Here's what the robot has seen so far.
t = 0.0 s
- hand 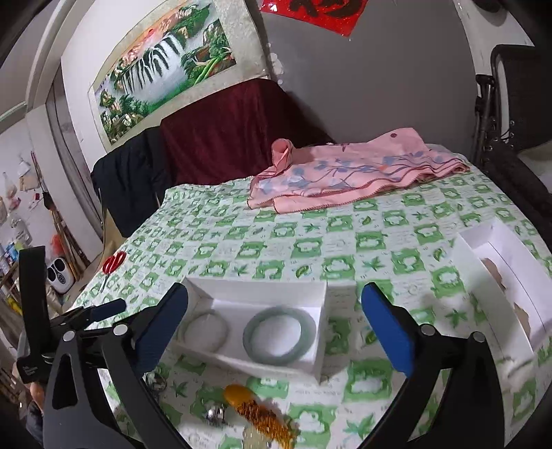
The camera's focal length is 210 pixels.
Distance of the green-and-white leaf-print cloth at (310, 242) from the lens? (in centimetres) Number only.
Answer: 31.7
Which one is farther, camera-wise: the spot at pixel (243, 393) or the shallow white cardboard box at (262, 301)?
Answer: shallow white cardboard box at (262, 301)
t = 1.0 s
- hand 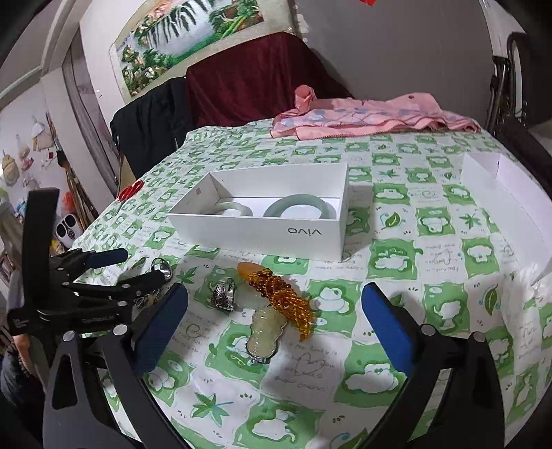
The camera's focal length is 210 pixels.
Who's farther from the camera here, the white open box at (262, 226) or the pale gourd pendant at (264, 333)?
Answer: white open box
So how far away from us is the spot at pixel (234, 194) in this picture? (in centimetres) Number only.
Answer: 28.7
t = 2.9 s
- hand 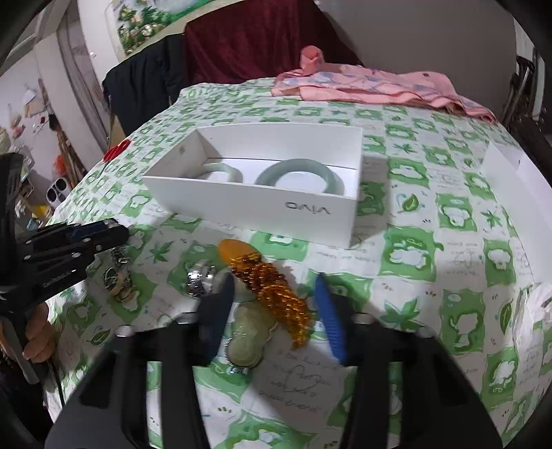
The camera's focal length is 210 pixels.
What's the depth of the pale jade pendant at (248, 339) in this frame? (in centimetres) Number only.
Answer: 10.8
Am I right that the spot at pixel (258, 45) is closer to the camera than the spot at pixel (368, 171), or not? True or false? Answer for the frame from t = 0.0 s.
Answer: False
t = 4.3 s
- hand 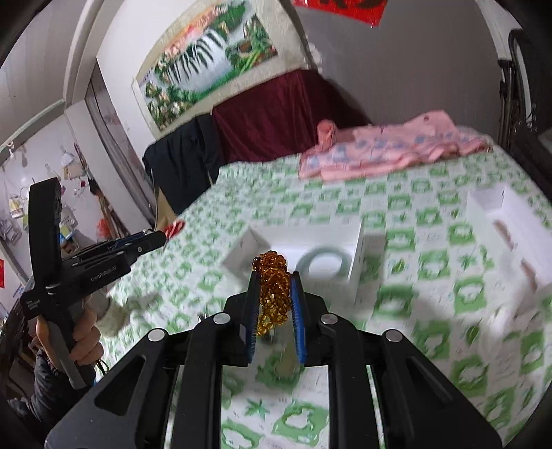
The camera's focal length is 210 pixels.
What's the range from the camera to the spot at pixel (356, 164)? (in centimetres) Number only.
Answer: 43.0
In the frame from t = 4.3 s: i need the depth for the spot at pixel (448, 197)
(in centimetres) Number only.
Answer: 26.4
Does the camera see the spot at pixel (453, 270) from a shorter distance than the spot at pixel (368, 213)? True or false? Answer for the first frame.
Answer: True
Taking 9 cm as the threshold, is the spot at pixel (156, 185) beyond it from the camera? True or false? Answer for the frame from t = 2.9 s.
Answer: True
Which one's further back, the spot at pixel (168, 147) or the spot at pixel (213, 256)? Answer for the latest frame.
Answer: spot at pixel (168, 147)
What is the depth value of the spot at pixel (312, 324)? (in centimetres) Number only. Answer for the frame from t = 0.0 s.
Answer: 20.4
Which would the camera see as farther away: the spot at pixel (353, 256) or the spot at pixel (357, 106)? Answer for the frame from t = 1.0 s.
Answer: spot at pixel (357, 106)
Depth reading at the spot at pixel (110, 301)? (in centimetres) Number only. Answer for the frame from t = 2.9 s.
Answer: 13.5
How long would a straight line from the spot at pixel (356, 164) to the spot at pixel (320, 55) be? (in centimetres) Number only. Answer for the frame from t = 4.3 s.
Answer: 52.5
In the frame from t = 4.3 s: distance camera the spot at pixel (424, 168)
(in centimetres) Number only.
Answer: 35.1
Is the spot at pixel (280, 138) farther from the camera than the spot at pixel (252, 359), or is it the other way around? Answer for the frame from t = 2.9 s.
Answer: spot at pixel (280, 138)
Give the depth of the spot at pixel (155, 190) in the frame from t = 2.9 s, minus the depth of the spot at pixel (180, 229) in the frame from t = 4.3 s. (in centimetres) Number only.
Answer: -39.8
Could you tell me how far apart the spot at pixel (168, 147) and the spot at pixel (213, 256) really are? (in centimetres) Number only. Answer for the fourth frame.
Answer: 88.2
